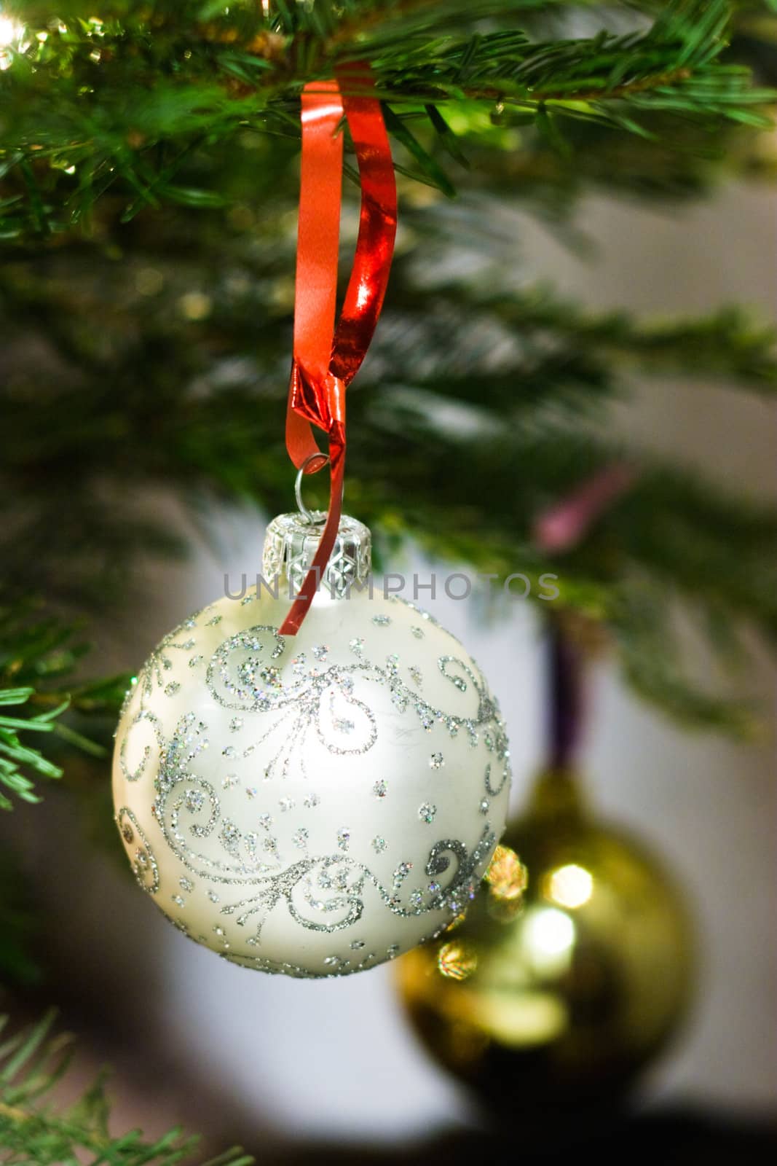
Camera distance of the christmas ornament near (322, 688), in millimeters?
252 mm
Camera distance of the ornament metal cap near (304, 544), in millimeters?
265 mm
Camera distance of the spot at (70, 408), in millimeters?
369 mm
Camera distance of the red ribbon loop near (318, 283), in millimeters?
248 mm
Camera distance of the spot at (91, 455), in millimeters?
378 mm
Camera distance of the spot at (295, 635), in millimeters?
258 mm
